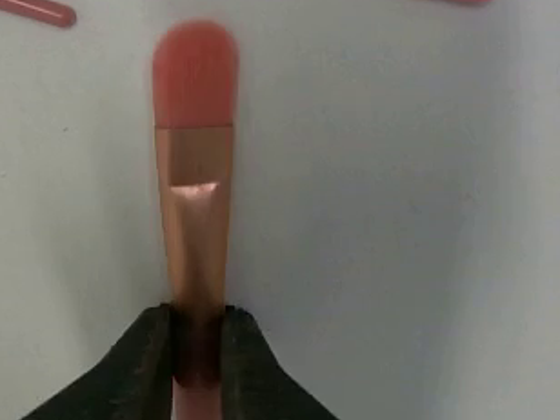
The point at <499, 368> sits 0.155 metres from the camera.
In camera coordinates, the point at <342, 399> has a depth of 0.156 metres.
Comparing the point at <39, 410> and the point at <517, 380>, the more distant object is the point at <517, 380>.
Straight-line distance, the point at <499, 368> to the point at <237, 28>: 0.090 metres.
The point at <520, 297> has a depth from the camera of 0.148 metres.
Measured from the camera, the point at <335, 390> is 0.155 metres away.
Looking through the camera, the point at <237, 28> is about 0.126 metres away.
